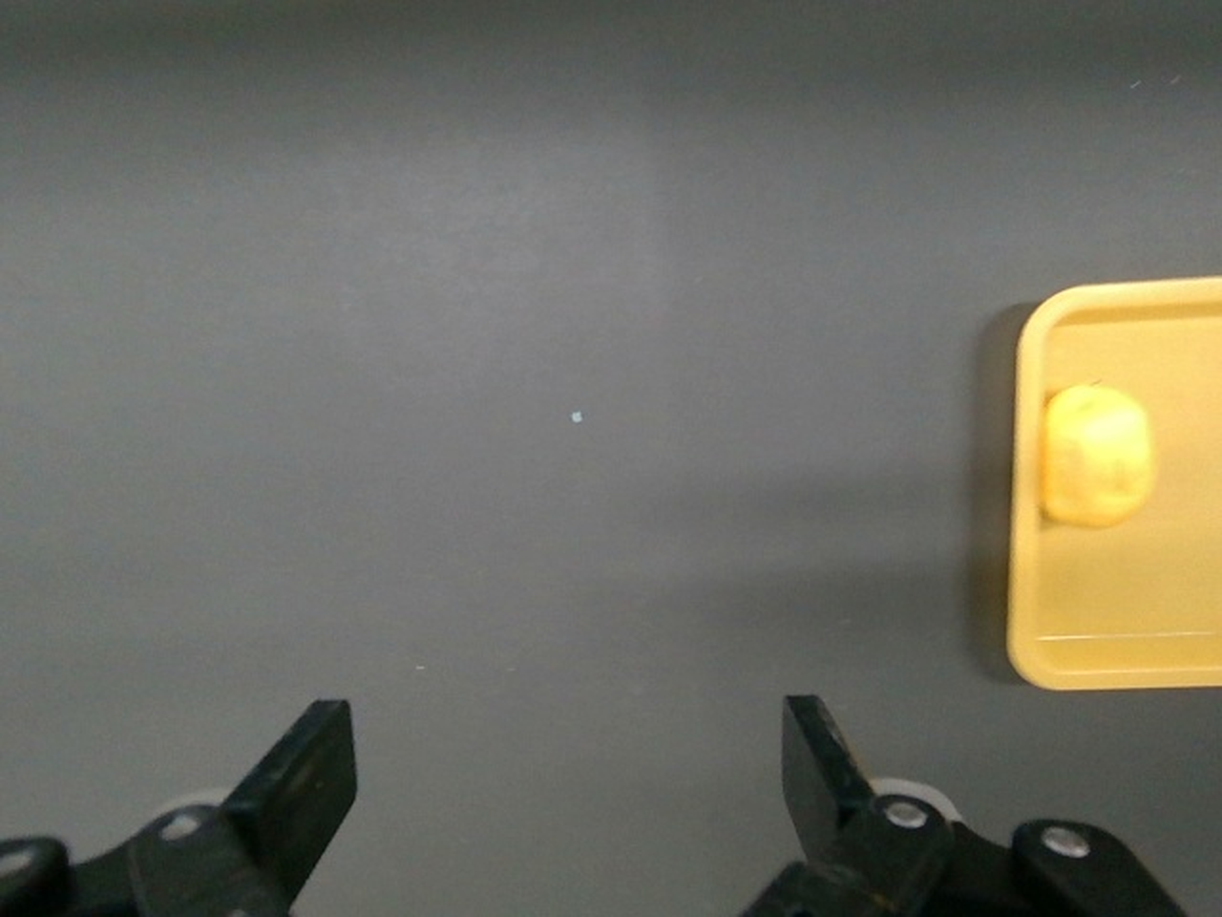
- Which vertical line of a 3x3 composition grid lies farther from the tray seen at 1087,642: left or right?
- Left
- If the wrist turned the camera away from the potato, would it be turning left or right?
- Left
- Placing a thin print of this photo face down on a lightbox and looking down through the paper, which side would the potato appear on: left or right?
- Left
